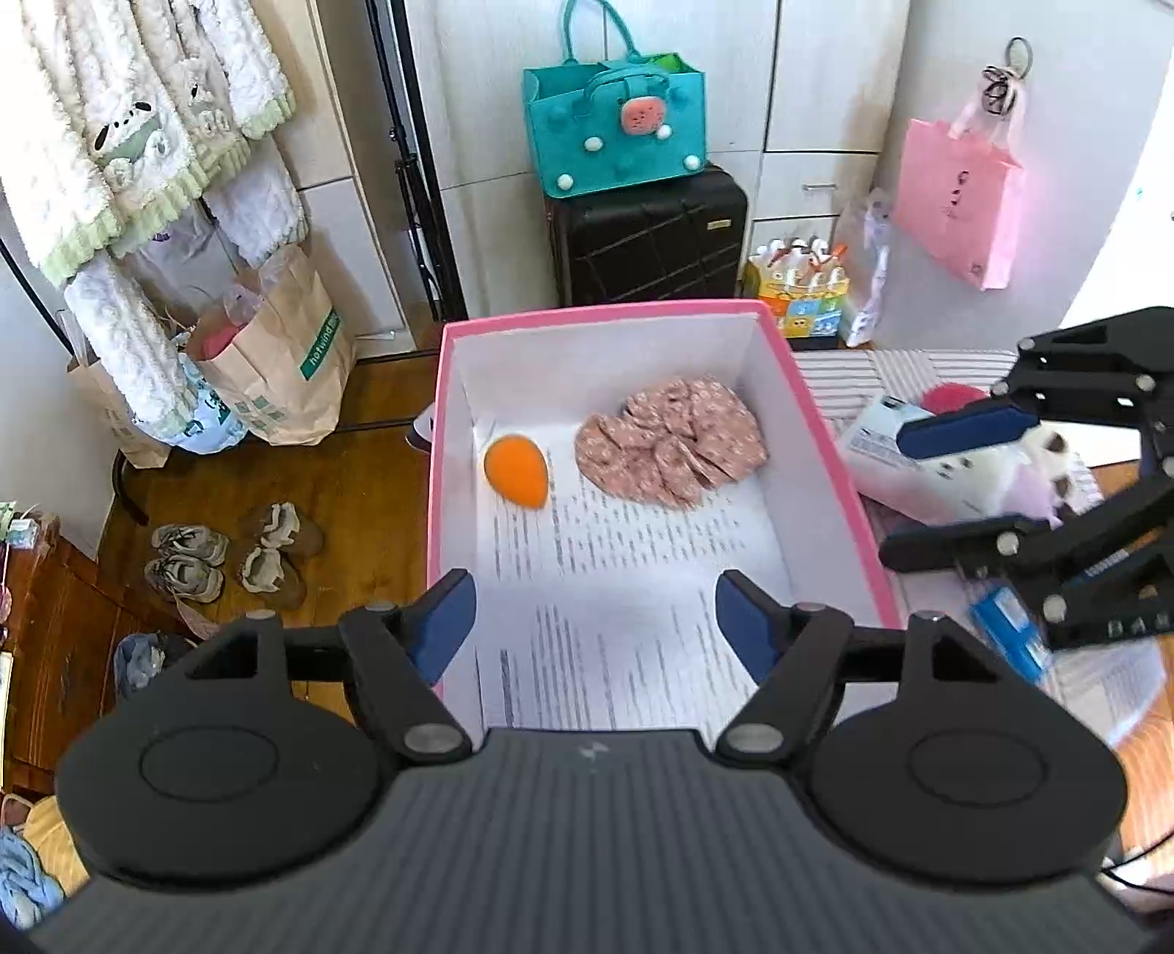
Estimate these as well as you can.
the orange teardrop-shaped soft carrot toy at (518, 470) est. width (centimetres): 4.3
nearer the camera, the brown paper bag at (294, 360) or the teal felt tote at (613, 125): teal felt tote
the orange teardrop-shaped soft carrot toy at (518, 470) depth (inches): 13.7
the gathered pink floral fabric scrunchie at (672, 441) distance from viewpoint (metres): 0.358
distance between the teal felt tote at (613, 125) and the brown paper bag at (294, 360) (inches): 27.8
